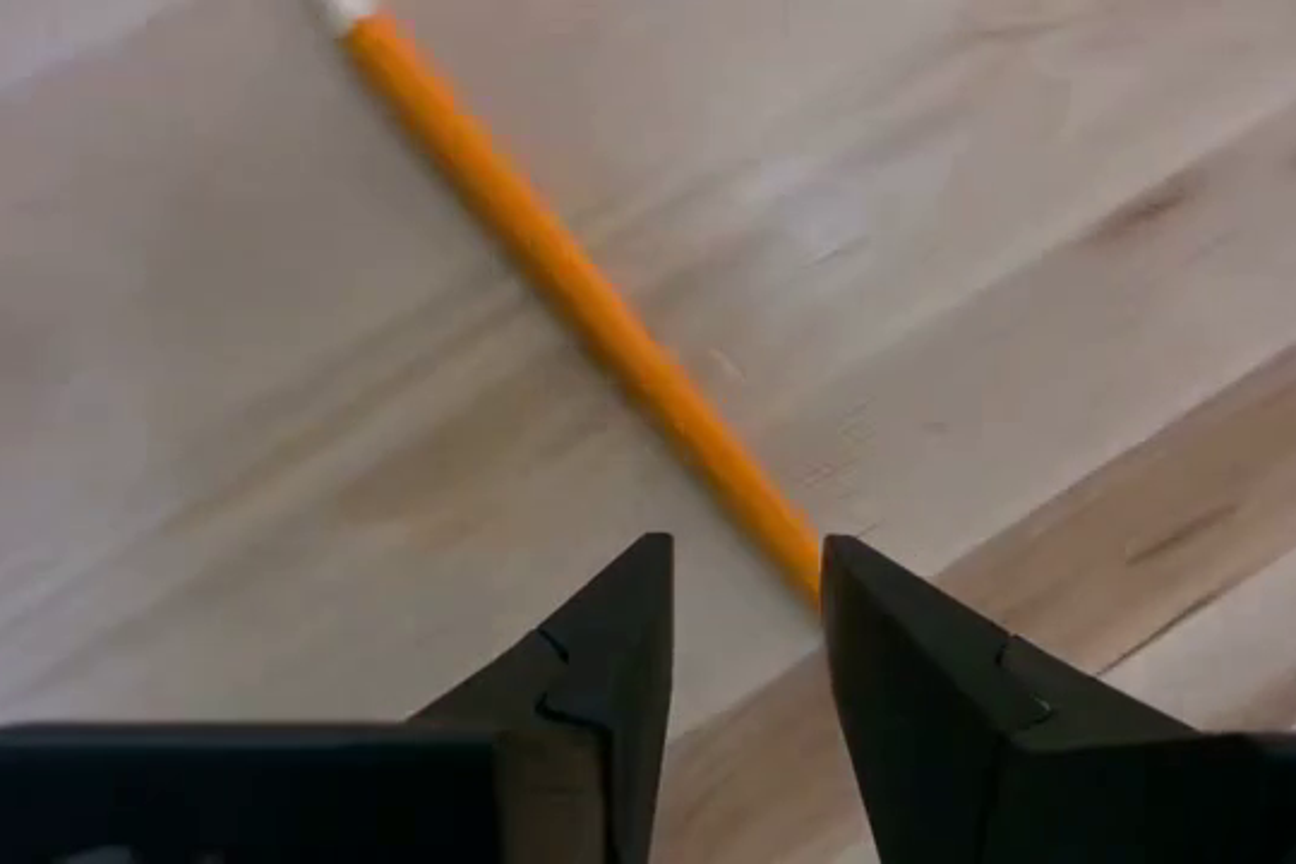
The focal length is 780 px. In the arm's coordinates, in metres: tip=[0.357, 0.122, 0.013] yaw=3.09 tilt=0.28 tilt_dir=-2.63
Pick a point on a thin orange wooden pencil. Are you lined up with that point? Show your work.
Thin orange wooden pencil: at (495, 188)
Going straight down, the gripper lands at: (717, 525)
Error right in the picture: about -0.033 m
Error up in the picture: about 0.053 m
Picture right, in the arm's axes = (cos(yaw), sin(yaw)) = (cos(3.09), sin(3.09)) = (-0.999, 0.052)
Picture up, in the arm's axes = (-sin(yaw), cos(yaw)) = (-0.052, -0.999)
Move = error right * picture right + error up * picture up = -0.033 * (-0.999, 0.052) + 0.053 * (-0.052, -0.999) = (0.030, -0.055) m
Goal = tip + move = (0.357, 0.122) + (0.030, -0.055) = (0.387, 0.067) m
Length of the move = sqrt(0.030^2 + (-0.055)^2) = 0.063 m
Lined up (within 0.02 m)? 0.063 >= 0.02, so no
